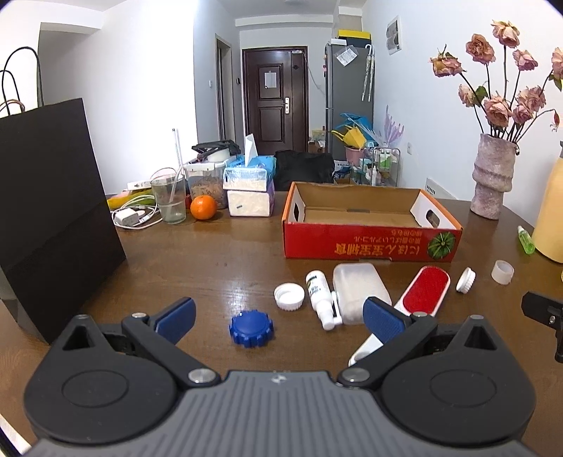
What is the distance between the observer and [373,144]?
7.471 feet

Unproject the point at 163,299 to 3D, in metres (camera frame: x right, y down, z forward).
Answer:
(-0.178, 0.099, 0.366)

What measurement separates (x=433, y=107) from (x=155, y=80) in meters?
2.732

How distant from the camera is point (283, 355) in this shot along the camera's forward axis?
0.922ft

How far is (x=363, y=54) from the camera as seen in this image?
2.438 metres

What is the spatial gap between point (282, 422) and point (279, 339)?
10.82 inches

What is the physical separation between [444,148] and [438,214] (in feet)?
3.700

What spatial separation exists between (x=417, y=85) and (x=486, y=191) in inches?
55.07

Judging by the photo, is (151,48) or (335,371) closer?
(335,371)

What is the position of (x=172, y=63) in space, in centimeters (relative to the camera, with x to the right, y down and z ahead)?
(-116.1, -185.2, 223.9)

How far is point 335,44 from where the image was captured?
2.420 metres

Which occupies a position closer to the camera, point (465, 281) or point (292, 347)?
point (292, 347)

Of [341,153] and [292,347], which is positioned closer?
[292,347]

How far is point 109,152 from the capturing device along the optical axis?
275.4 cm

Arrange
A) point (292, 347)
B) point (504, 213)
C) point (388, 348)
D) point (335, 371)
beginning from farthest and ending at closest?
point (504, 213) → point (292, 347) → point (335, 371) → point (388, 348)

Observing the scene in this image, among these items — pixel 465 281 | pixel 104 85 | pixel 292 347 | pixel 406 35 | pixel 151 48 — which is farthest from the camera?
pixel 104 85

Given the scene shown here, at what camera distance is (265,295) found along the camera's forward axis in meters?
0.376

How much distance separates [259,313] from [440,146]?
156.4 cm

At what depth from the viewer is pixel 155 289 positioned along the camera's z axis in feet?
1.265

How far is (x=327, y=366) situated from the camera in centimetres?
26.4

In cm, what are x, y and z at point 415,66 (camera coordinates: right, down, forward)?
(100.8, -125.7, 147.4)

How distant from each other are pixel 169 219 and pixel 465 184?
133.1 centimetres

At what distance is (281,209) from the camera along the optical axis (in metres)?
0.656
